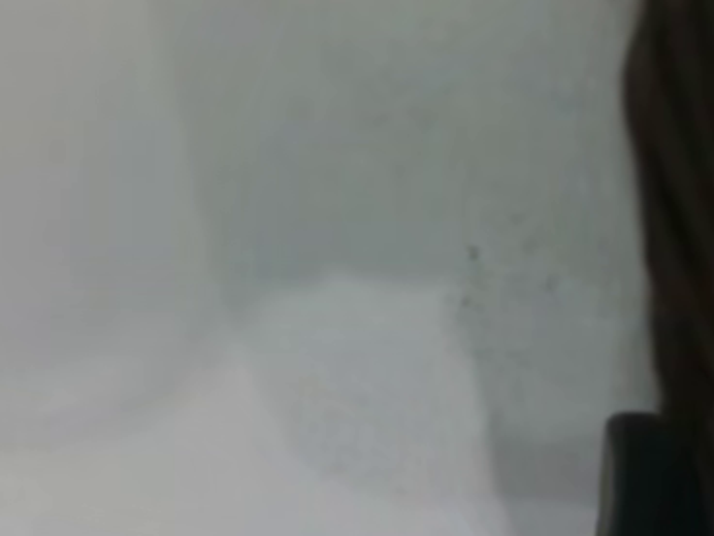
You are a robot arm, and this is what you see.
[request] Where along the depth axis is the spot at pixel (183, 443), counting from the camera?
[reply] The camera is 9.1 inches from the spot at pixel (183, 443).
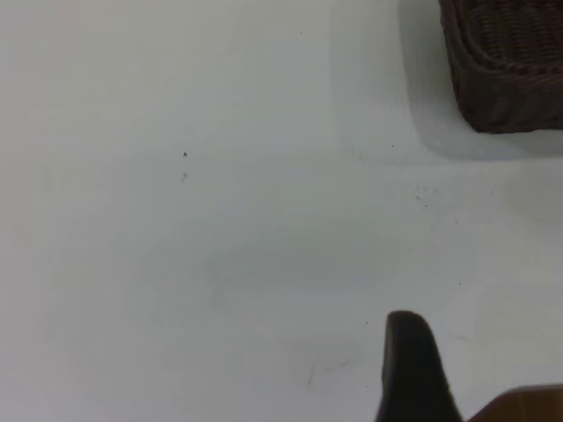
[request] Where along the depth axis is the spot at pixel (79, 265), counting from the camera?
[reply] The camera is 18.2 inches from the spot at pixel (79, 265).
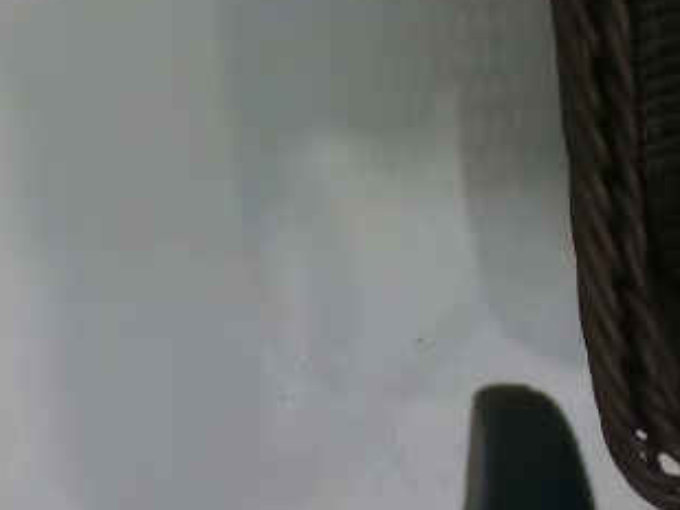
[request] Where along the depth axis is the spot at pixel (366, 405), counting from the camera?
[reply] The camera is 16.8 inches from the spot at pixel (366, 405).
